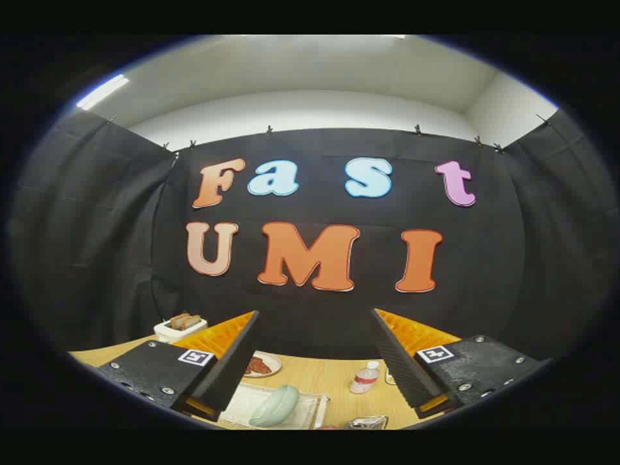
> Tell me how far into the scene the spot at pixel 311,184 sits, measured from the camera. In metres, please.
That's 0.724 m.
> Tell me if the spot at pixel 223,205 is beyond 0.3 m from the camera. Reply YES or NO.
YES
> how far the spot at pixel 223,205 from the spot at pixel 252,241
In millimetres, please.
Best guess: 213 mm.
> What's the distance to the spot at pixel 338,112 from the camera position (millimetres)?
814 mm or so.
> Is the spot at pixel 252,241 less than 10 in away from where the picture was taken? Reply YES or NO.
NO
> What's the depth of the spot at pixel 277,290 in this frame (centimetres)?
Around 69.5 cm.
